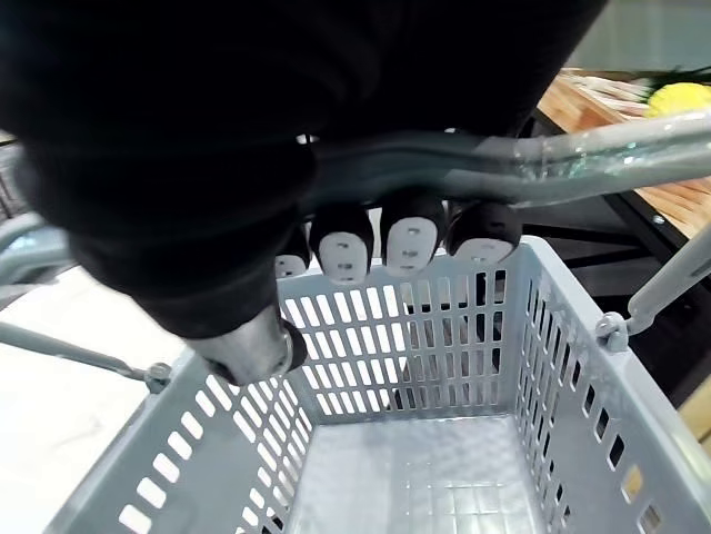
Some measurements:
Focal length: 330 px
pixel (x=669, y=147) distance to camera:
6.8cm
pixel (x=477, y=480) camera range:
30.3cm
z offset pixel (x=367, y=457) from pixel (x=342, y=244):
24.9cm
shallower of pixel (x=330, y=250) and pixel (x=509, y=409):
Pixel (x=330, y=250)
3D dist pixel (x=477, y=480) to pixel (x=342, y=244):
31.1cm
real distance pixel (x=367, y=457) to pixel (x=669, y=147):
34.1cm
